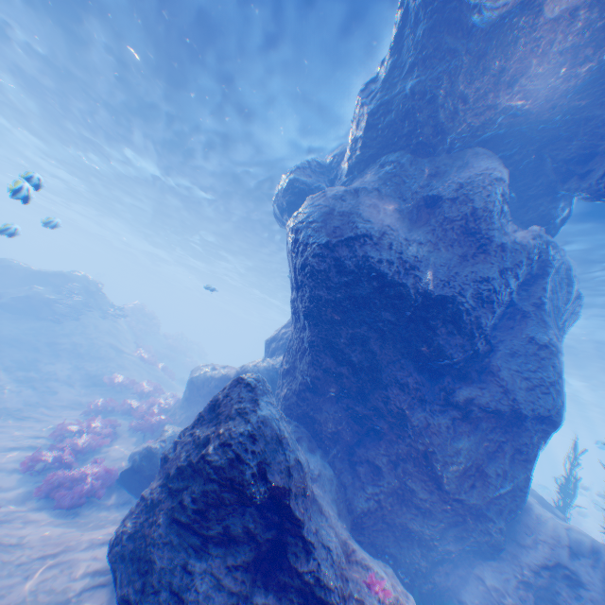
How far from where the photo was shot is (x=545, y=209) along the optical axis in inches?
311

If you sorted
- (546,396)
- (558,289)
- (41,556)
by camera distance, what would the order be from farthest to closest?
(558,289), (546,396), (41,556)

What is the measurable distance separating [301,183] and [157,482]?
29.0 feet

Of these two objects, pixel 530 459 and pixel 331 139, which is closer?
pixel 530 459

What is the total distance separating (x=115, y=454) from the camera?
34.0ft

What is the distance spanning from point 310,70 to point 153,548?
12358 mm

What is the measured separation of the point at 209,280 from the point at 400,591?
5012 centimetres

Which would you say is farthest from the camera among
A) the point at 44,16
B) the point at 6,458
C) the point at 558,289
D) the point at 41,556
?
the point at 44,16

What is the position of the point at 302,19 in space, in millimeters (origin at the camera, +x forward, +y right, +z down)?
(8312, 13, -7780)

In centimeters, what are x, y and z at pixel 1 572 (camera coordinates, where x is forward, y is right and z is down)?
(493, -491, 440)

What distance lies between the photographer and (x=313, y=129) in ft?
38.8

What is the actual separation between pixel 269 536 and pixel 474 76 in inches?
360

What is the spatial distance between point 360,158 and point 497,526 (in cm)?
944

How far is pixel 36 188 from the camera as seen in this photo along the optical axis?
752 centimetres

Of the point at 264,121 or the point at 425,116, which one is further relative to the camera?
the point at 264,121

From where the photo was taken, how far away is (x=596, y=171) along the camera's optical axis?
21.5 feet

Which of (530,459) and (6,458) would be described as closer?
(530,459)

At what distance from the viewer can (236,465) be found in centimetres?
434

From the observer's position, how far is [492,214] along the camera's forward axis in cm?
676

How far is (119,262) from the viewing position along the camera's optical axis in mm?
75500

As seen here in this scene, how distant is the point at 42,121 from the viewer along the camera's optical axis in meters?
20.0

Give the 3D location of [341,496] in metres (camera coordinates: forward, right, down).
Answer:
(7.02, 0.91, 4.51)

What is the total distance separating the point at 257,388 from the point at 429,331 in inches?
150
